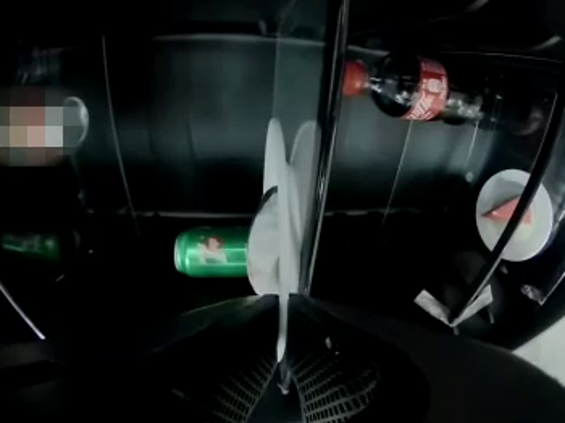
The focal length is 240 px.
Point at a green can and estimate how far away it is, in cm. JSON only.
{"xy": [204, 251], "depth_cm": 26.2}
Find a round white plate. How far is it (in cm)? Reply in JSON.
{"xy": [506, 184], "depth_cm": 31.2}
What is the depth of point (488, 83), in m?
0.18
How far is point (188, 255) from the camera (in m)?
0.26
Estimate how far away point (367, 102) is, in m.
0.31
